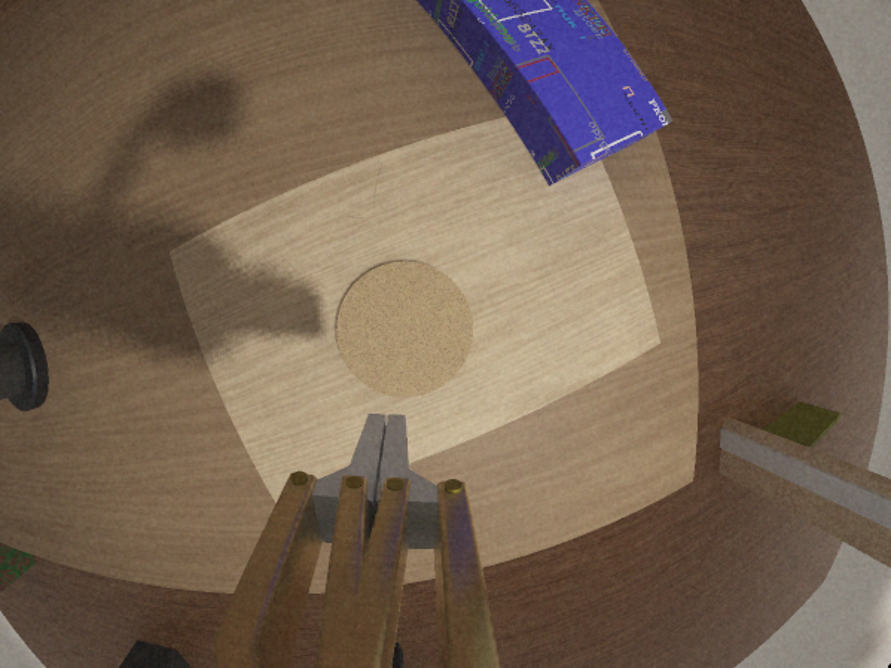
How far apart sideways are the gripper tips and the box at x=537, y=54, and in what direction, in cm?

9 centimetres to the right

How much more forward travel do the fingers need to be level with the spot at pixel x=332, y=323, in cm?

Approximately 12 centimetres

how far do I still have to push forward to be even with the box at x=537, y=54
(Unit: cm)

Approximately 12 centimetres

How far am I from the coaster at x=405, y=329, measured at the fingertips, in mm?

Approximately 118 millimetres

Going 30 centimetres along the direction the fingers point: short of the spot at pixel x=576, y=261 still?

Nope

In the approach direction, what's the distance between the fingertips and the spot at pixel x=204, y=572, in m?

Approximately 0.06 metres

